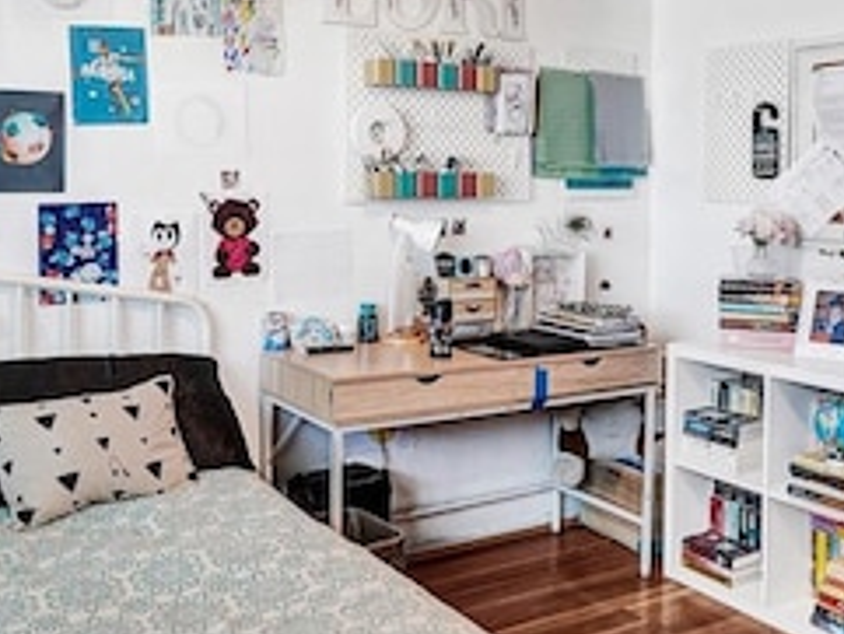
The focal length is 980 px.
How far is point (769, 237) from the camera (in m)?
3.129
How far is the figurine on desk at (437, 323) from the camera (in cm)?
302.1
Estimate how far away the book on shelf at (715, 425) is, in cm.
296.5
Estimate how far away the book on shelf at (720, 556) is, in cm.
292.4
